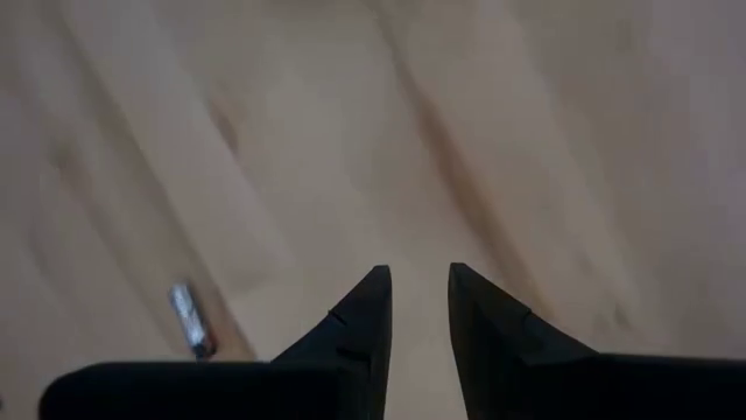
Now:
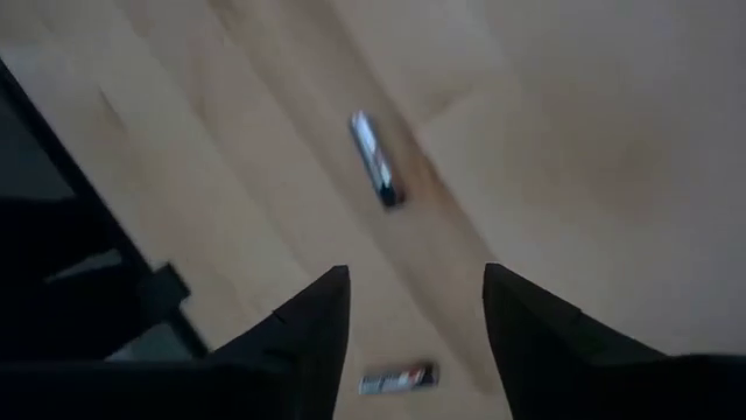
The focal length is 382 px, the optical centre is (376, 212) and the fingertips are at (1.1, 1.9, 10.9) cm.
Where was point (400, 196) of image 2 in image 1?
[210, 351]
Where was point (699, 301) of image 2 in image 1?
out of view
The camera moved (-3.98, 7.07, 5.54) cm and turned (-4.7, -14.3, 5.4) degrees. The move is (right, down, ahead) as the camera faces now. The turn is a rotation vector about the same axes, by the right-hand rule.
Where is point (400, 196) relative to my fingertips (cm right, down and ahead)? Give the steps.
Same point in image 1: (210, 351)
Lens distortion: small
Without the rotation = (210, 351) rotated by (4.7, 14.3, -5.4) degrees = (328, 318)
Parallax in y = 318 - 196 = 122 px
Pixels from centre = 318 - 212 = 106 px
Depth = (focal length * move down - pixels from centre * move ahead) / parallax = (382 * 7.07 - 106 * 5.54) / 122 = (2700.74 - 587.24) / 122 = 2113.5 / 122 = 17.3 cm
Right of the camera = (x - centre x) * depth / focal length = (400 - 376) * 17.3 / 382 = 1.1 cm
Down from the camera = (y - centre y) * depth / focal length = (196 - 212) * 17.3 / 382 = -0.7 cm
From the fingertips = (right, down, depth) - fingertips = (1.1, -0.7, 17.3) - (1.1, 1.9, 10.9) = (0.0, -2.6, 6.4) cm
Between the fingers? no
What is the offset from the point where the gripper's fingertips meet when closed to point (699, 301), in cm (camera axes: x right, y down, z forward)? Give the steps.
Same point in image 1: out of view, so can't triangulate
Depth ≈ 14.2 cm
Right of the camera ≈ 12.2 cm
Down from the camera ≈ 3.3 cm
From the fingertips = (right, down, depth) - fingertips = (12.2, 3.3, 14.2) - (1.1, 1.9, 10.9) = (11.1, 1.4, 3.3) cm
Between the fingers? no
